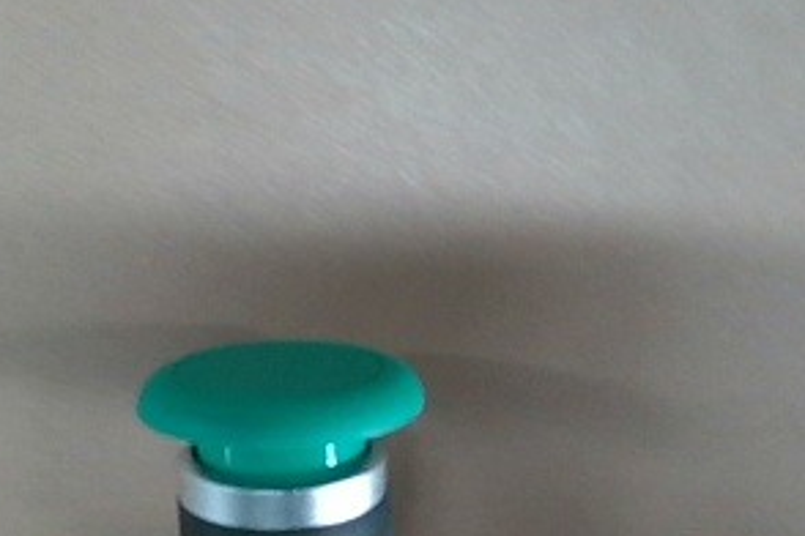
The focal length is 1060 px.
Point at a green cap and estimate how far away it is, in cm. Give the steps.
Pixel: (269, 411)
Endpoints: (138, 412), (417, 412)
Apparent size = 417 − 138 = 279 px
Real size ≈ 3.7 cm
Distance = focal length × real size ÷ apparent size = 1060 × 3.7 ÷ 279 = 14.1 cm
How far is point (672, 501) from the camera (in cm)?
17.4
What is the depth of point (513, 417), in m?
0.175
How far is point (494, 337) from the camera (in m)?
0.173
